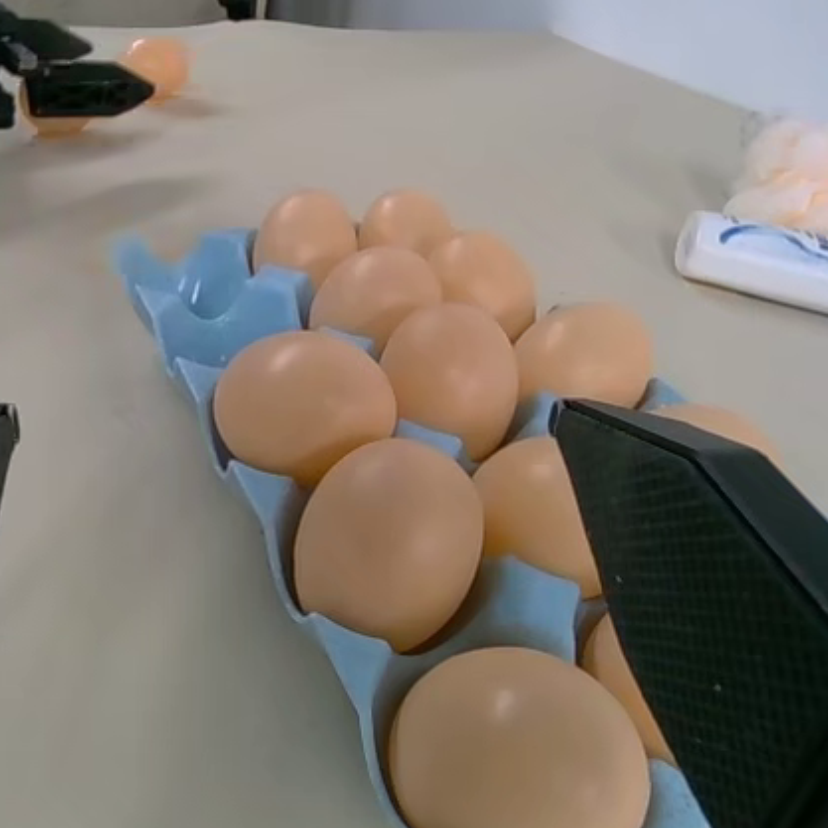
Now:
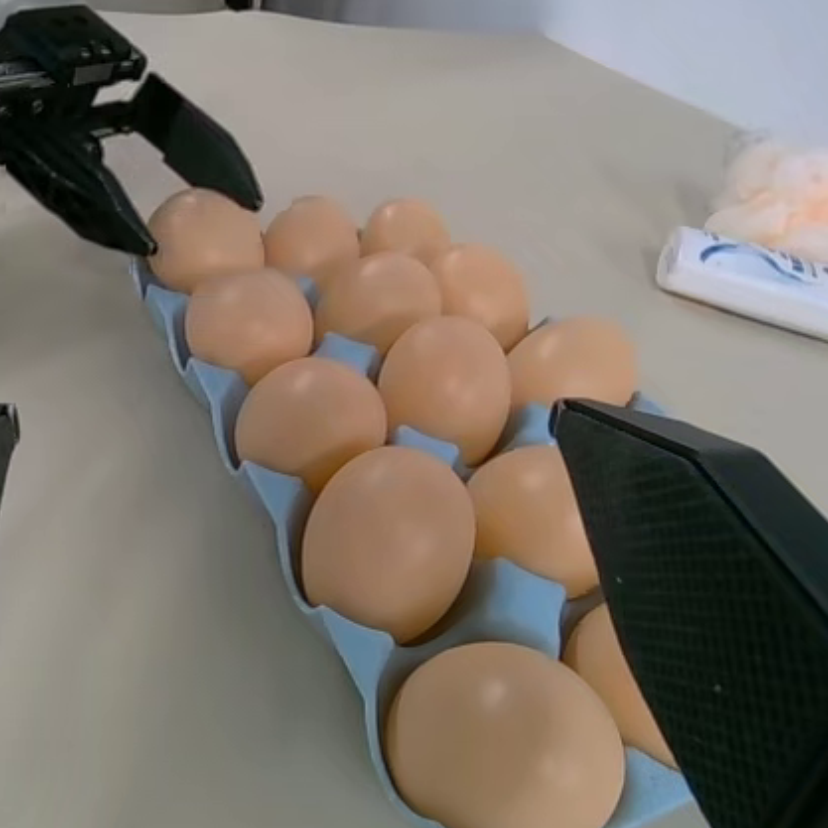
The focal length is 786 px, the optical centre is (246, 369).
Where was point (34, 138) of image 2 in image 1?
moved
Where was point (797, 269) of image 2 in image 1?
[824, 247]
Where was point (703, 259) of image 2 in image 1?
[723, 241]
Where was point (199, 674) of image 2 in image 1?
[185, 689]
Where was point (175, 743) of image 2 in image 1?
[158, 764]
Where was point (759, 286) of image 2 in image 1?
[784, 268]
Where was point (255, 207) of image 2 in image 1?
moved
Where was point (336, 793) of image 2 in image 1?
[332, 816]
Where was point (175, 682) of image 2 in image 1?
[159, 698]
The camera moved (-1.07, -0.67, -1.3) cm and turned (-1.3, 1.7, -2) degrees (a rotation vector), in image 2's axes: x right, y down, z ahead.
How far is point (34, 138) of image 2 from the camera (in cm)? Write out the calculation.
In image 1: it moved, so can't triangulate
Depth ≈ 29.1 cm
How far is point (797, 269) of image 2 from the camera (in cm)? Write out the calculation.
In image 1: (824, 247)
Lens distortion: too large to triangulate
Depth ≈ 40.0 cm
